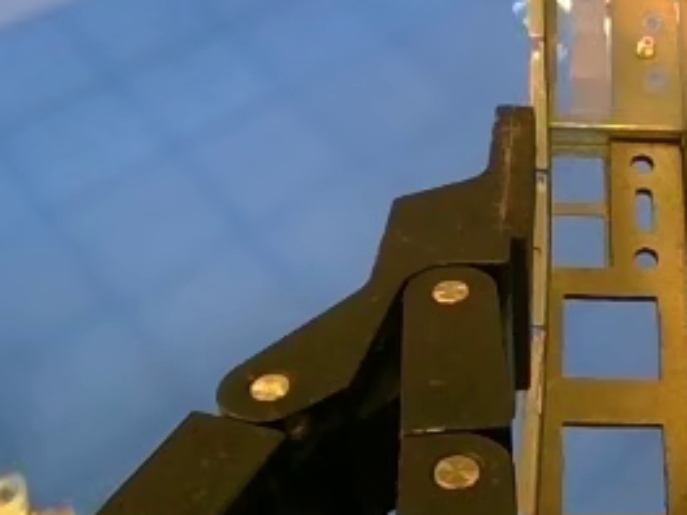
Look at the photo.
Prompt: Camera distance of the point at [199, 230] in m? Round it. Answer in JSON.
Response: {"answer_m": 0.27}

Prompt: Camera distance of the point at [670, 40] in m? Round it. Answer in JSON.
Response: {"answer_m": 0.17}

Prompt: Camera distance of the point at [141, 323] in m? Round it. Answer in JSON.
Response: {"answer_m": 0.25}

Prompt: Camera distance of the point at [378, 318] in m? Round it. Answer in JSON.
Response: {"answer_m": 0.12}

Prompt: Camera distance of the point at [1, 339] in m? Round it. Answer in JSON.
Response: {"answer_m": 0.26}

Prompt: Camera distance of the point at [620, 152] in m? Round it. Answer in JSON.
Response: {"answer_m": 0.16}

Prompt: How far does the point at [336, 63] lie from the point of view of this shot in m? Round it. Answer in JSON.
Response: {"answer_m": 0.30}

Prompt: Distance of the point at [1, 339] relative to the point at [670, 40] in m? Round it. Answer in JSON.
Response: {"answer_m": 0.16}

